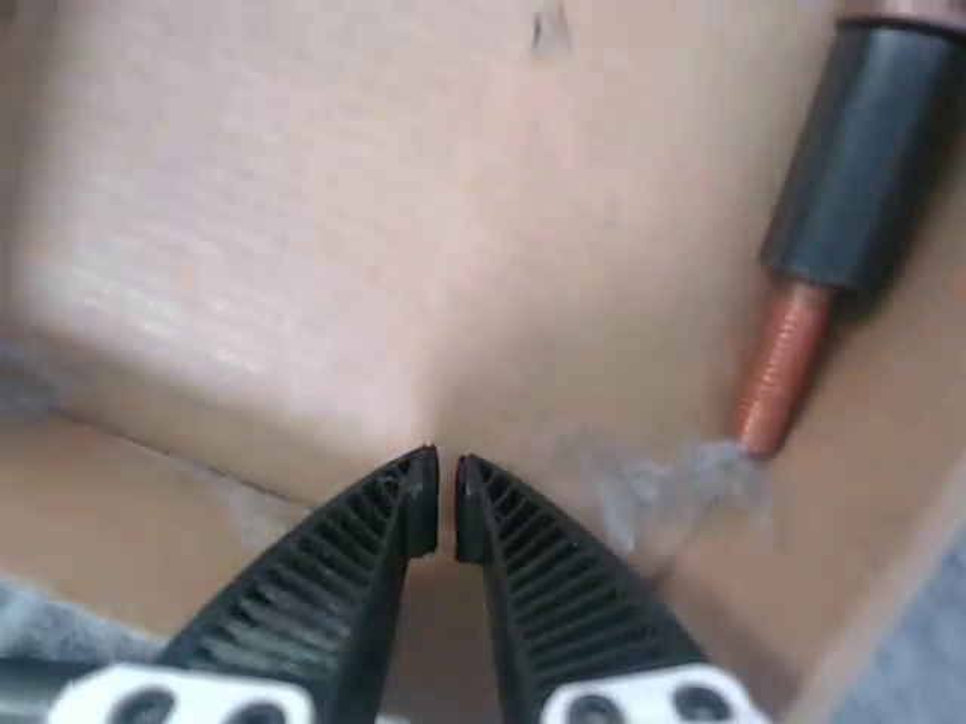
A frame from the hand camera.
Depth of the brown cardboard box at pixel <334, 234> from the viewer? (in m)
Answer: That's 0.143 metres.
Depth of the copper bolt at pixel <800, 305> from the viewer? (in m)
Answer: That's 0.126 metres.
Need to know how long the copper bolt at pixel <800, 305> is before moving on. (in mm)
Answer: 35 millimetres end to end.
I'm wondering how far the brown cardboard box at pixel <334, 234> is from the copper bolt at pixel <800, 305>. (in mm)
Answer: Straight line: 93 millimetres.
